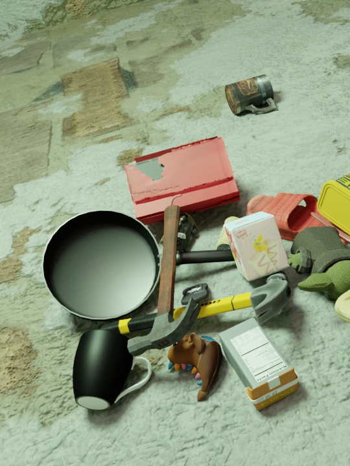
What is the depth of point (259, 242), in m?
0.98
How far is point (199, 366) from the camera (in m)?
0.86
